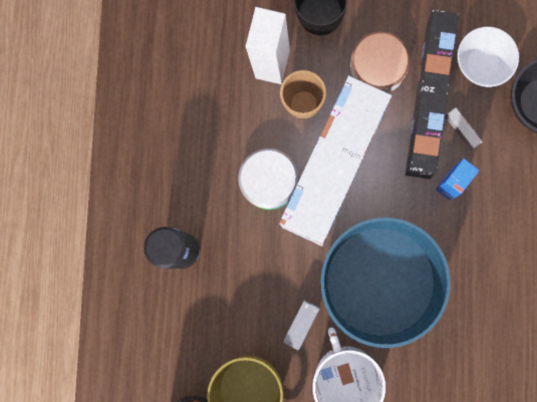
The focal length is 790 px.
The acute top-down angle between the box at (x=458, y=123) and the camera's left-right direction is 54 degrees.
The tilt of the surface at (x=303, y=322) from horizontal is 0 degrees.
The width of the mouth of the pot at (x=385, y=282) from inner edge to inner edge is 16 centimetres.
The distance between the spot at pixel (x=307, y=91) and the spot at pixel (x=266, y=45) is 17 centimetres.
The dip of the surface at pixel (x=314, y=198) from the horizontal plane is 0 degrees.
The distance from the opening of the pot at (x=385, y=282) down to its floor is 9 centimetres.
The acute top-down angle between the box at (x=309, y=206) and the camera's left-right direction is 65 degrees.
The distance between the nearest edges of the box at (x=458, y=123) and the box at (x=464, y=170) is 4 centimetres.
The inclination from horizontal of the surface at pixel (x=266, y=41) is 0 degrees.
